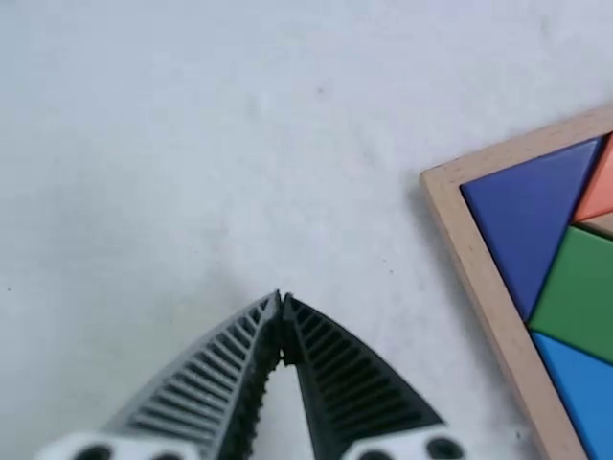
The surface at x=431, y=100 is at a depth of 15 centimeters.
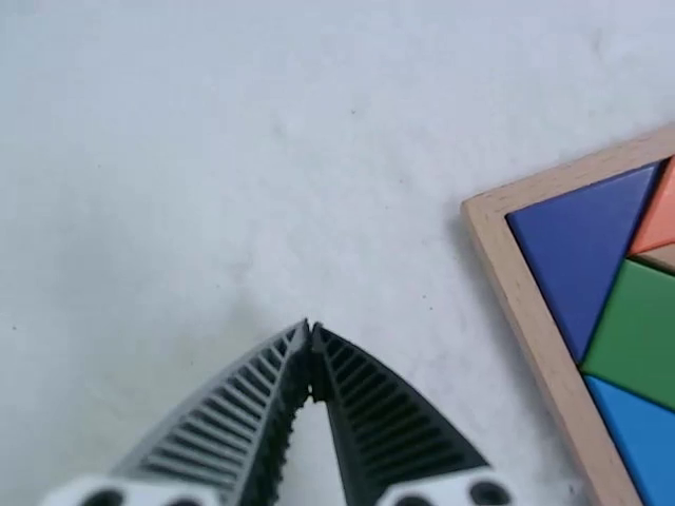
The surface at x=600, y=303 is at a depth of 13 centimeters.
